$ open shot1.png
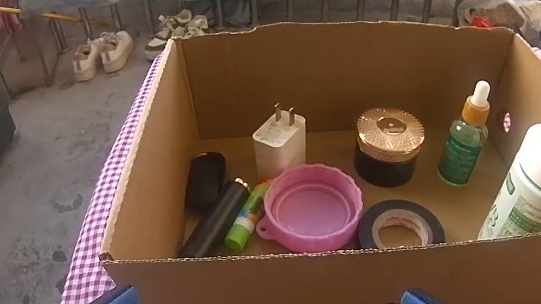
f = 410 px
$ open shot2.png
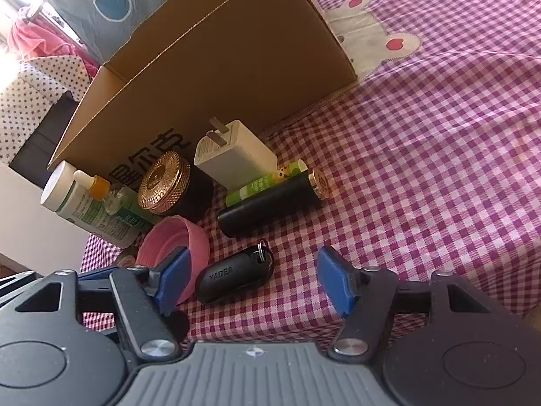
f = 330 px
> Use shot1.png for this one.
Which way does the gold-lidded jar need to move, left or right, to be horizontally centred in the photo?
Left.
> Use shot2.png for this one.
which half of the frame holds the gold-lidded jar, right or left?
Left.
